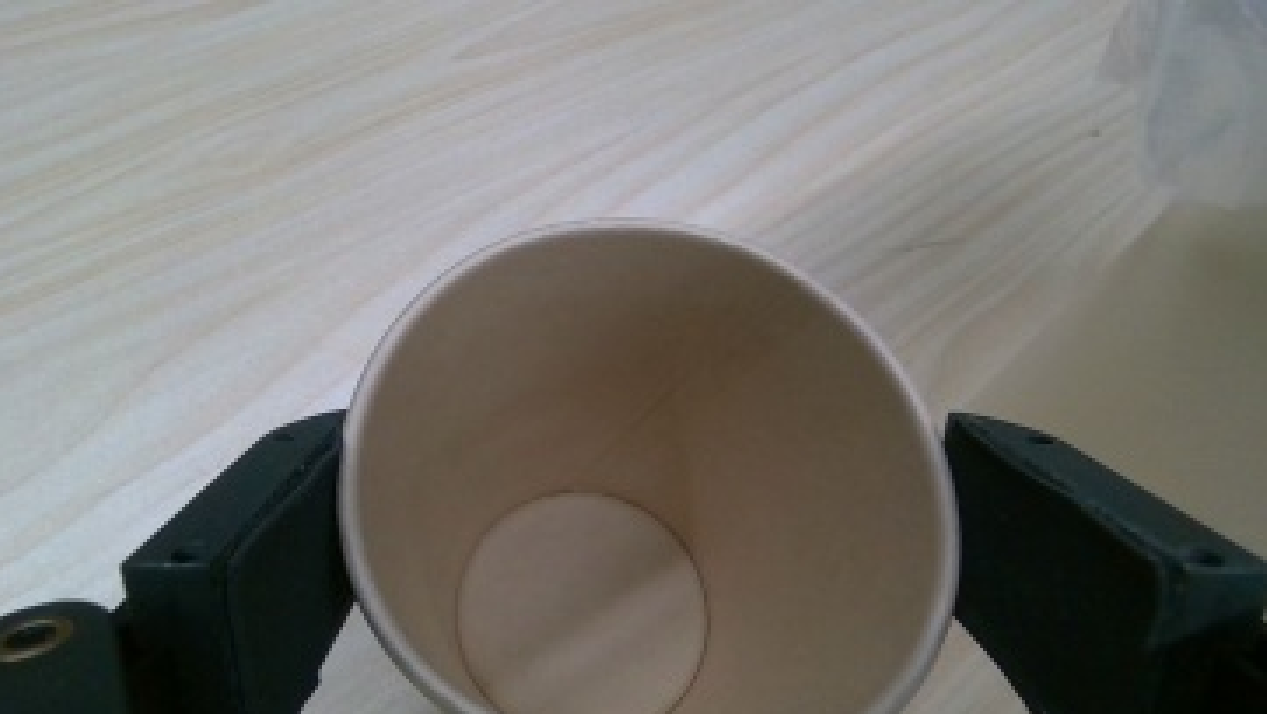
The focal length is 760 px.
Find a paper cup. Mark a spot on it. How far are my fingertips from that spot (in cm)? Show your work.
Where the fingertips would meet: at (657, 463), depth ≈ 11.2 cm
Paper cup: at (649, 509), depth ≈ 16.5 cm
Ahead = object depth - fingertip depth = 16.5 - 11.2 = 5.3 cm
Right of the fingertips ≈ 0.3 cm
Down from the fingertips ≈ 1.3 cm
Total distance = √(ahead² + right² + down²) = √(5.3² + 0.3² + 1.3²) = 5.5 cm
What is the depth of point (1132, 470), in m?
0.196
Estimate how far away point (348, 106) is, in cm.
22.8
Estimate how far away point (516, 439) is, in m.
0.139
